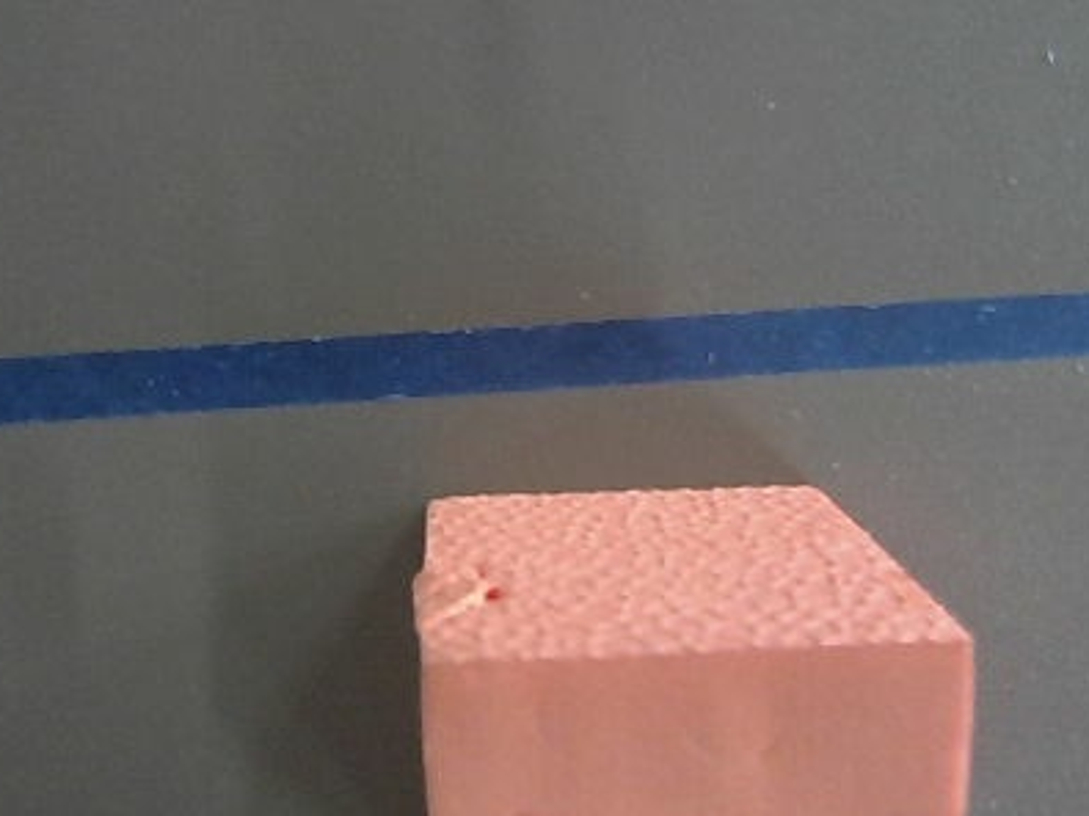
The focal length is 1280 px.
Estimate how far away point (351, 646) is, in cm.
19.1
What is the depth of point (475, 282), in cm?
19.0
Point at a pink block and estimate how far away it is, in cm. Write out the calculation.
Position in the image: (687, 687)
Endpoints: (423, 685), (971, 685)
Span in pixels = 971 − 423 = 548 px
True span ≈ 5.8 cm
Distance = focal length × true span / span in pixels = 1280 × 5.8 / 548 = 13.5 cm
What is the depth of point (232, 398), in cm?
18.8
